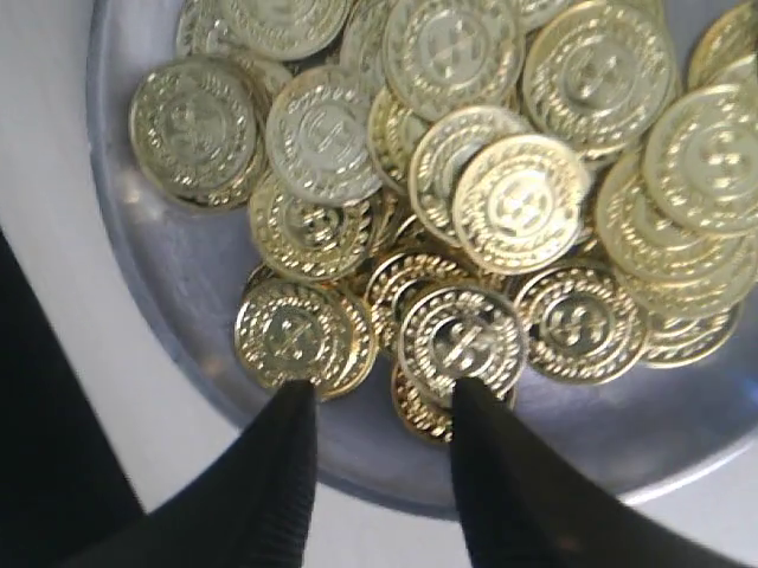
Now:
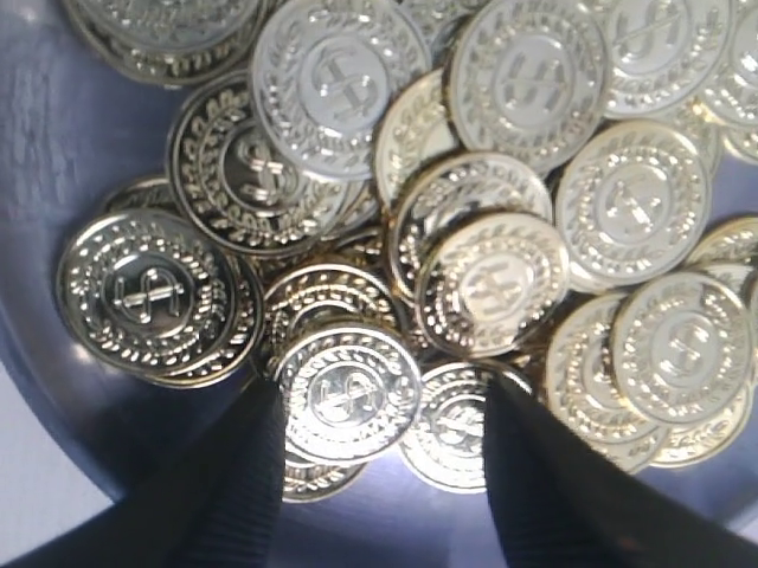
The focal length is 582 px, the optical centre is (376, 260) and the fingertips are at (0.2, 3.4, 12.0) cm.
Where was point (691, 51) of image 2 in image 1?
out of view
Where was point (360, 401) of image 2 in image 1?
[474, 344]
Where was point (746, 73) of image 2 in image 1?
out of view
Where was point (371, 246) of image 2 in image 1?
[416, 228]
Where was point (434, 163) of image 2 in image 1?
[416, 146]
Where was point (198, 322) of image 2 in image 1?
[330, 340]
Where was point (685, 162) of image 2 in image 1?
[617, 16]
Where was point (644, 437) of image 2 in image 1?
[735, 253]
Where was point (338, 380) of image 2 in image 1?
[448, 335]
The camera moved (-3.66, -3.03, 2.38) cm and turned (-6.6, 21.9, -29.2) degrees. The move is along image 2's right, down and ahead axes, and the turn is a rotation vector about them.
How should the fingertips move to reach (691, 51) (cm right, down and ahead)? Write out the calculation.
In image 1: out of view, so can't triangulate
Estimated depth ≈ 11.6 cm
Right of the camera = (x − centre x) × depth / focal length = (691 − 376) × 11.6 / 582 = 6.3 cm
Down from the camera = (y − centre y) × depth / focal length = (51 − 260) × 11.6 / 582 = -4.2 cm
Offset = (right, down, depth) − fingertips = (6.3, -4.2, 11.6) − (0.2, 3.4, 12.0) = (6.1, -7.6, -0.4) cm
Between the fingers? no
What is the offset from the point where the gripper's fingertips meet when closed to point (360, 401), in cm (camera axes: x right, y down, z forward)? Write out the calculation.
In image 1: (474, 344)
Lens distortion: small
Without the rotation = (474, 344) rotated by (6.6, -21.9, 29.2) degrees = (221, 260)
Shift in y = 260 − 401 = -141 px
Pixels from centre = 260 − 260 = 0 px
Depth = (focal length × move down − pixels from centre × move ahead) / shift = (582 × (-3.03) − 0 × 2.38) / (-141) = (-1763.46 − 0) / (-141) = -1763.46 / (-141) = 12.5 cm
Right of the camera = (x − centre x) × depth / focal length = (360 − 376) × 12.5 / 582 = -0.3 cm
Down from the camera = (y − centre y) × depth / focal length = (401 − 260) × 12.5 / 582 = 3.0 cm
Offset = (right, down, depth) − fingertips = (-0.3, 3.0, 12.5) − (0.2, 3.4, 12.0) = (-0.5, -0.4, 0.5) cm
Between the fingers? maybe
